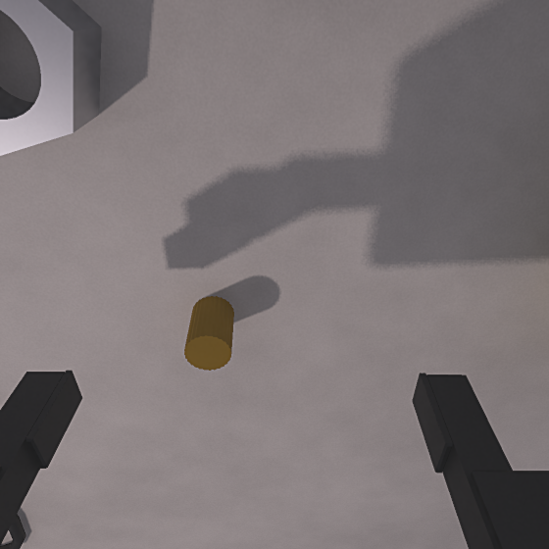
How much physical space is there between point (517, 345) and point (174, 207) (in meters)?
0.15

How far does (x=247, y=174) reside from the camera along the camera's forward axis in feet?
0.43

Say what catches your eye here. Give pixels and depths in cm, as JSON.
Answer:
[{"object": "cap", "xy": [210, 333], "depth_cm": 13.7}, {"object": "nut", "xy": [62, 70], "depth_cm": 9.4}]

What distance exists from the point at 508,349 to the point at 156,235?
0.495ft

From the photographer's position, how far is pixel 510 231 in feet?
0.48

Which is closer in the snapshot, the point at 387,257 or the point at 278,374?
the point at 387,257

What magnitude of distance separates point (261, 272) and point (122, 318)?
0.06 meters

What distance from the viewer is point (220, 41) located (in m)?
0.11

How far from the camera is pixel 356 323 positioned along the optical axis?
0.541 ft

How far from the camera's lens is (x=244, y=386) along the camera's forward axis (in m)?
0.18

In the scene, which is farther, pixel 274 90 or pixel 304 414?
pixel 304 414

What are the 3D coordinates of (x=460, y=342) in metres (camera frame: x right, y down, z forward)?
(0.078, 0.028, 0.173)

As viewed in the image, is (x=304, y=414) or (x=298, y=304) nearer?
(x=298, y=304)

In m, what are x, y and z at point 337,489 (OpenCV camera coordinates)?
(0.035, 0.120, 0.230)

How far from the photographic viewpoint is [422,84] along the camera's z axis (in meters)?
0.12

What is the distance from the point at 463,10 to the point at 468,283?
9.0 cm

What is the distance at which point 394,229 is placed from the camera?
5.62 inches

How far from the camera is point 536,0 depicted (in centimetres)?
10.8
